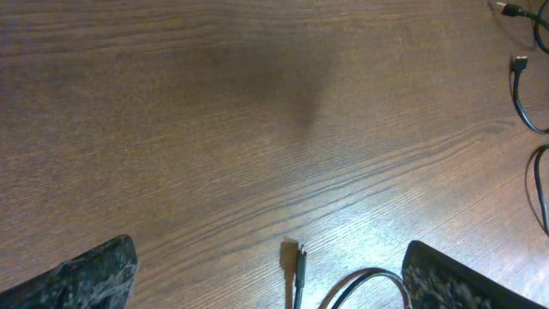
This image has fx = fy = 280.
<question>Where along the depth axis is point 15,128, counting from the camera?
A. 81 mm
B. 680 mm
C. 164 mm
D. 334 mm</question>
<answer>C. 164 mm</answer>
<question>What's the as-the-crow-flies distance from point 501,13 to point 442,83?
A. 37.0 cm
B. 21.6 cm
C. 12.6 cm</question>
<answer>B. 21.6 cm</answer>
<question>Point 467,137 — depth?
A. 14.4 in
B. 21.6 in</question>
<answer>A. 14.4 in</answer>
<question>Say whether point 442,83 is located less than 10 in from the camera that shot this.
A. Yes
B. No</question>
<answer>B. No</answer>
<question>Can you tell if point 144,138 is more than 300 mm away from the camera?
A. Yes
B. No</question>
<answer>B. No</answer>
